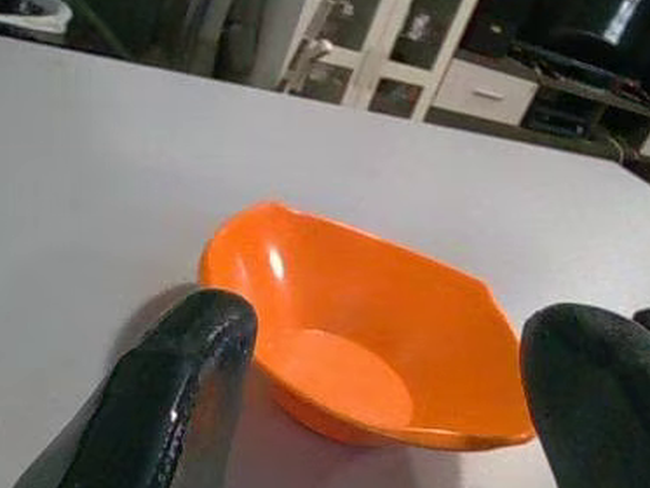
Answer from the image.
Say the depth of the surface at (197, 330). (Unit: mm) 83
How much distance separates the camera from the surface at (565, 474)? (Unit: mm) 91
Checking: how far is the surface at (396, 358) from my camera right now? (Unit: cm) 41.1
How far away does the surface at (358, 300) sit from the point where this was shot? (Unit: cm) 42.5
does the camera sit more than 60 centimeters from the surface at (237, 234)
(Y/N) N
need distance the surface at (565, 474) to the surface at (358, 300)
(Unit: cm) 33.5
